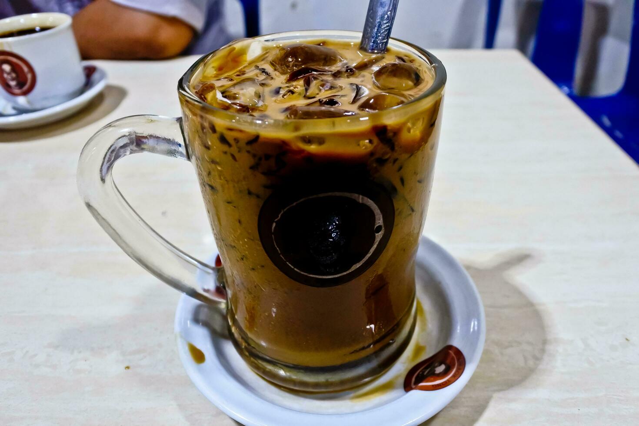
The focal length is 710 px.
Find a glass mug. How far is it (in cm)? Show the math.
Pixel: (290, 224)
Opposite edges: (103, 128), (413, 288)
Span in pixels = √((413 - 103)² + (288 - 128)²) = 349 px
Actual span ≈ 12.1 cm
Distance from the camera = focal length · actual span / span in pixels = 710 · 12.1 / 349 = 24.6 cm
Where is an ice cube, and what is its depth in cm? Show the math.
Pixel: (316, 112)
Opposite edges: (284, 110), (356, 113)
Span in pixels = √((356 - 284)² + (113 - 110)²) = 72 px
Actual span ≈ 2.2 cm
Distance from the camera = focal length · actual span / span in pixels = 710 · 2.2 / 72 = 21.7 cm
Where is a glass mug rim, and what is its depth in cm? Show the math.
Pixel: (317, 121)
Opposite edges: (178, 88), (446, 77)
Span in pixels = √((446 - 178)² + (88 - 77)²) = 268 px
Actual span ≈ 8.7 cm
Distance from the camera = focal length · actual span / span in pixels = 710 · 8.7 / 268 = 23.0 cm
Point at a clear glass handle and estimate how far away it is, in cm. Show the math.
Pixel: (123, 213)
Opposite edges: (107, 124), (197, 299)
Span in pixels = √((197 - 107)² + (299 - 124)²) = 197 px
Actual span ≈ 7.3 cm
Distance from the camera = focal length · actual span / span in pixels = 710 · 7.3 / 197 = 26.3 cm
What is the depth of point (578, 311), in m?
0.303
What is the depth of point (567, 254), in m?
0.340
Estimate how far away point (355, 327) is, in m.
0.264
